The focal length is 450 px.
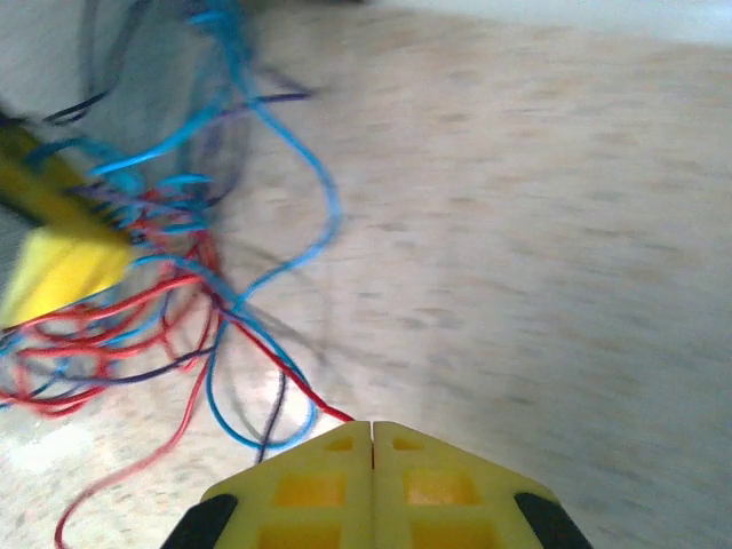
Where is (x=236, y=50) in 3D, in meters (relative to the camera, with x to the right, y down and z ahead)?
(-0.045, -0.078, 0.151)

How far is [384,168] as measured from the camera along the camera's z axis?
0.12m

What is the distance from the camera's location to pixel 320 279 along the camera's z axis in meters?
0.13

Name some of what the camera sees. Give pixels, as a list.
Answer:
- red cable (300,383)

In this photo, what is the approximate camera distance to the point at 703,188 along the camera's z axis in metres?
0.09

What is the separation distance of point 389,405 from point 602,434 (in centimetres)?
5.1

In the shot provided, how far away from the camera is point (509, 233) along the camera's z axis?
0.356 feet

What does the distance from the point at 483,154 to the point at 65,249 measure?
0.11 meters

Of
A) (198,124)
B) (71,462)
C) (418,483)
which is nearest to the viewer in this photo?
(418,483)

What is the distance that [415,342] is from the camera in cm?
11.8

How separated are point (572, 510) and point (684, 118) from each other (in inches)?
3.49

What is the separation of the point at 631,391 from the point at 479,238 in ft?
0.16

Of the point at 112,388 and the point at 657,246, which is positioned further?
the point at 112,388

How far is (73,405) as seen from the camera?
0.18 metres

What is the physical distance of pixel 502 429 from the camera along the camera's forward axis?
0.350 ft

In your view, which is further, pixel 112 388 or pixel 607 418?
pixel 112 388

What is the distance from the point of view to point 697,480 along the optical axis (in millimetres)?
90

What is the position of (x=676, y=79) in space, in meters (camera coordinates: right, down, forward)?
(0.066, -0.043, 0.095)
